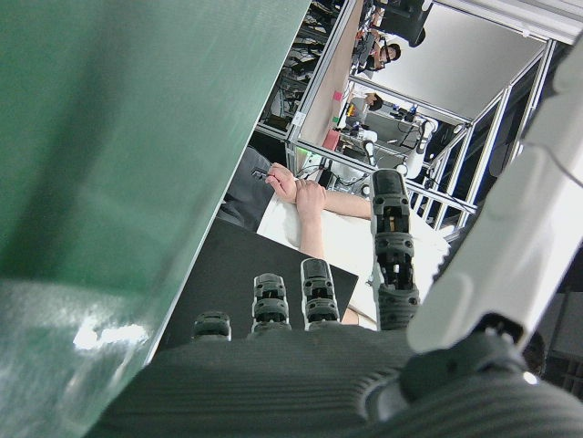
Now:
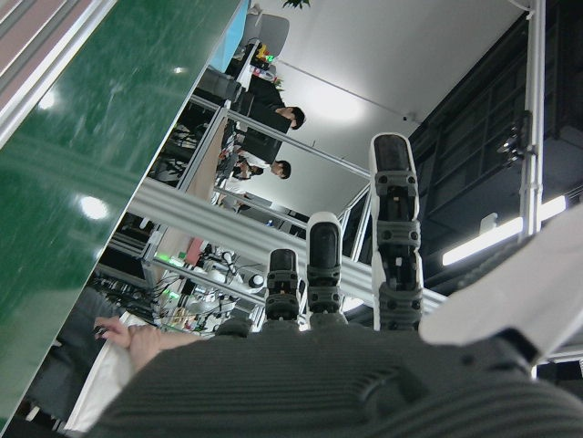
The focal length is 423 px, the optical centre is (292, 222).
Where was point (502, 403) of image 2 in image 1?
on the gripper
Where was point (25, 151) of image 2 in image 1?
out of view
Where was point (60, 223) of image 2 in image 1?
out of view
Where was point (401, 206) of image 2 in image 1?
moved
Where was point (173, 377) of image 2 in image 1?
on the gripper
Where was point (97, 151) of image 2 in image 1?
out of view
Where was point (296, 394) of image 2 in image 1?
on the gripper
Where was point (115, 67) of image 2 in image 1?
out of view
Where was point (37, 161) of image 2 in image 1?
out of view
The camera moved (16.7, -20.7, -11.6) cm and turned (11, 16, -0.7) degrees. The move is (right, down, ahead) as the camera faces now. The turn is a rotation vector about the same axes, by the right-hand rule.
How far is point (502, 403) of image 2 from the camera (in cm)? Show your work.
Match in image 1: it moves with the camera, so can't triangulate
Estimated depth ≈ 6.9 cm
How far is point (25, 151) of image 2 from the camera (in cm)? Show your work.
Match in image 1: out of view, so can't triangulate
Estimated depth ≈ 26.1 cm
